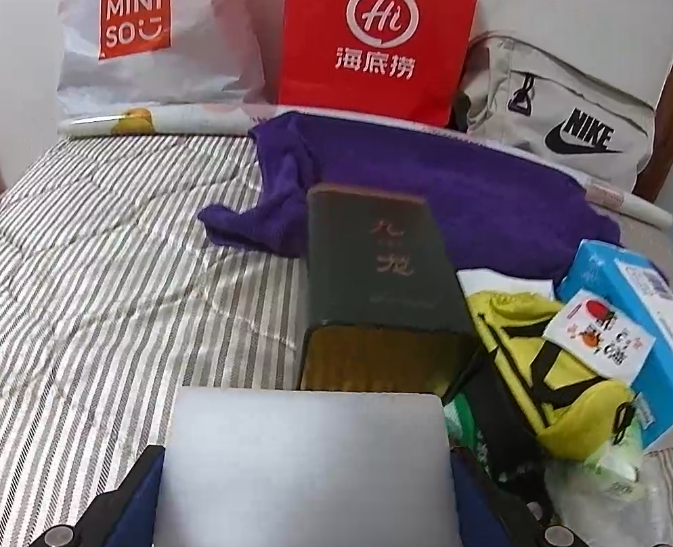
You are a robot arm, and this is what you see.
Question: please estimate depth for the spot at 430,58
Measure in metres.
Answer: 0.466 metres

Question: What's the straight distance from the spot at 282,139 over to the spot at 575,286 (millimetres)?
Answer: 267 millimetres

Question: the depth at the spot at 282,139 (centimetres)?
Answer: 34.1 centimetres

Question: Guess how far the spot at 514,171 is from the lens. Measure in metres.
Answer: 0.454 metres

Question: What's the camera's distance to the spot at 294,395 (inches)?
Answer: 4.4 inches

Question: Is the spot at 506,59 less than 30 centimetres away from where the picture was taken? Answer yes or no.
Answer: no

